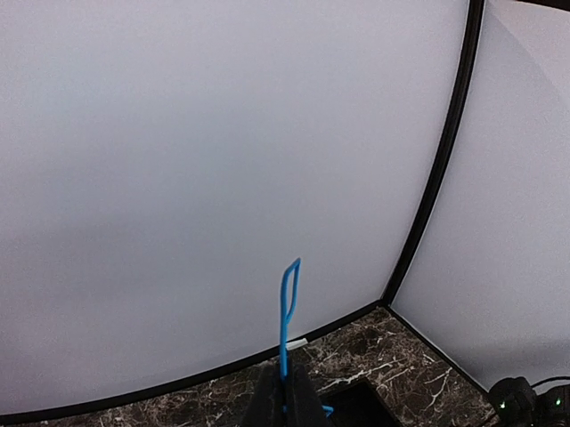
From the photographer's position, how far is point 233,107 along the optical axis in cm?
38.8

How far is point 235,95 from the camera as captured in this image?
381mm

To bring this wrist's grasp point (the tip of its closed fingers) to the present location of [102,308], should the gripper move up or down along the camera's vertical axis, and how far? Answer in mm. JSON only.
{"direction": "down", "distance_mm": 94}

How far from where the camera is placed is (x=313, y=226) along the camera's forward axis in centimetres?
58.7

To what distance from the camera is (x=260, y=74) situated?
0.383 meters

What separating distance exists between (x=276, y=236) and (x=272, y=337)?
0.989 ft

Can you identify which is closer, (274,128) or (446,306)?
(274,128)

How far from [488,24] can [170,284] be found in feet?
2.978

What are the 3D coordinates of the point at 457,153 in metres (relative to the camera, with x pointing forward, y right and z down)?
(0.693, 0.469, -0.160)

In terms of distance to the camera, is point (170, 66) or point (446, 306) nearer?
point (170, 66)

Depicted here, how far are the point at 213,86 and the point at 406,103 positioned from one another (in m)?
0.413

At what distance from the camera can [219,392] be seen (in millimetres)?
570

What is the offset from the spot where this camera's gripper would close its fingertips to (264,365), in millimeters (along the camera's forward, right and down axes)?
(566, -32, 298)

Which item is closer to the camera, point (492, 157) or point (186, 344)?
point (186, 344)

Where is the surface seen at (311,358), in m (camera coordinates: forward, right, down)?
(0.687, 0.082, 0.352)

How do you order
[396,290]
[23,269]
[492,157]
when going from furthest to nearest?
1. [396,290]
2. [492,157]
3. [23,269]

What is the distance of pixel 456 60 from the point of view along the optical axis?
1.965 feet

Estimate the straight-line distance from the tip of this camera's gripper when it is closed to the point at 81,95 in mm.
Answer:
344

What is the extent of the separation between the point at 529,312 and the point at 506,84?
0.557m

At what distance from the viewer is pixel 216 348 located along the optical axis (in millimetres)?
610

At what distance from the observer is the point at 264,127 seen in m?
0.428

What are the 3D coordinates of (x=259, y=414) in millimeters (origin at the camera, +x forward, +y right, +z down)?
(64, -4, 49)

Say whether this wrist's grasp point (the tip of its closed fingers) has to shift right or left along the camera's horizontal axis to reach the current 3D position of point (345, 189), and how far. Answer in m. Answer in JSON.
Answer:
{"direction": "right", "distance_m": 0.129}

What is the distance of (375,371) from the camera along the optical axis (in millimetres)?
665

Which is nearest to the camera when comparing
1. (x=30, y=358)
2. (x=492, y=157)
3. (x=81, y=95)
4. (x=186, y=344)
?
(x=81, y=95)

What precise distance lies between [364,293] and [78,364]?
0.752 m

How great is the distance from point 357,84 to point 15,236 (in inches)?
22.39
